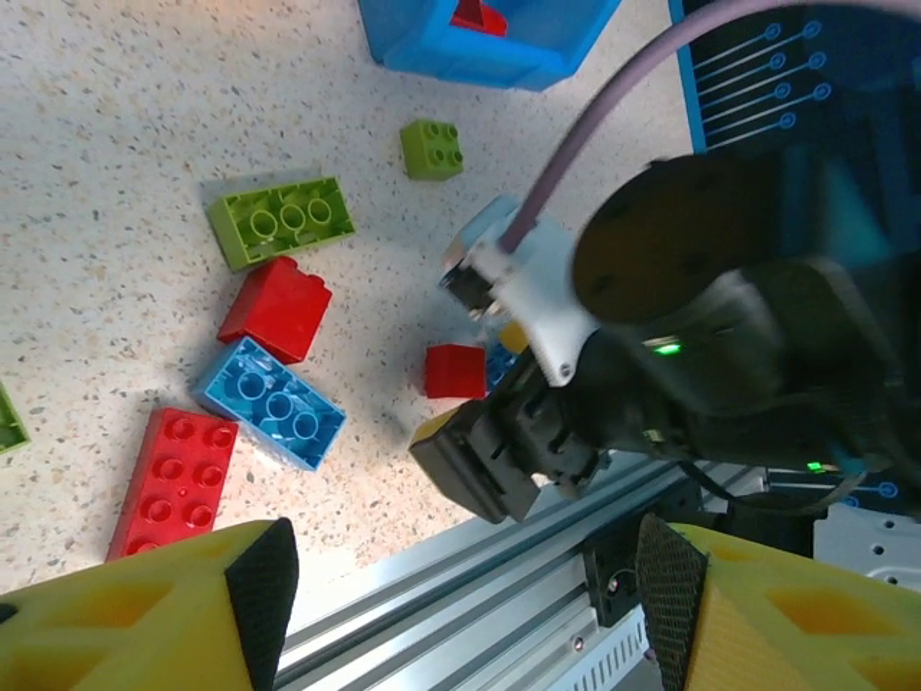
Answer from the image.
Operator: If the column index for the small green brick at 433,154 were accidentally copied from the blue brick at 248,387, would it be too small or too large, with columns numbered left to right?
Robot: too small
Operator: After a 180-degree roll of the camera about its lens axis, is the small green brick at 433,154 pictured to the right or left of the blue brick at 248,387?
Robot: left
